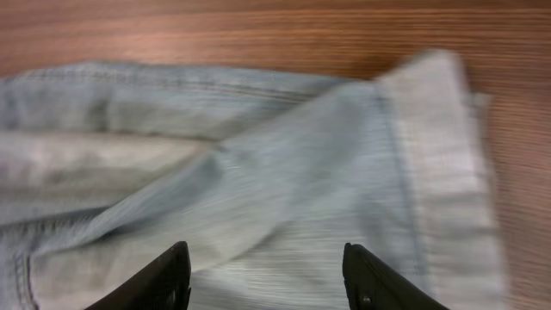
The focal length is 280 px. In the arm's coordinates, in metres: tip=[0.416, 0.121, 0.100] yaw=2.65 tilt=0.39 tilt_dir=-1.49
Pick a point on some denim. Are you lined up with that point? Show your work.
Denim: pixel (284, 172)
Where the gripper would land: (305, 189)
Offset right in the picture ~ -0.015 m
Offset up in the picture ~ 0.010 m
Picture right, in the arm's axes = (cos(yaw), sin(yaw)) = (cos(2.65), sin(2.65)) = (-0.882, 0.472)
Picture up, in the arm's axes = (-sin(yaw), cos(yaw)) = (-0.472, -0.882)
Move = offset right * picture right + offset up * picture up = -0.015 * (-0.882, 0.472) + 0.010 * (-0.472, -0.882) = (0.009, -0.016) m
Goal = tip + move = (0.416, 0.121) + (0.009, -0.016) = (0.425, 0.105) m
Distance to move = sqrt(0.009**2 + (-0.016)**2) = 0.018 m
Lined up (within 0.02 m)? 0.018 < 0.02, so yes
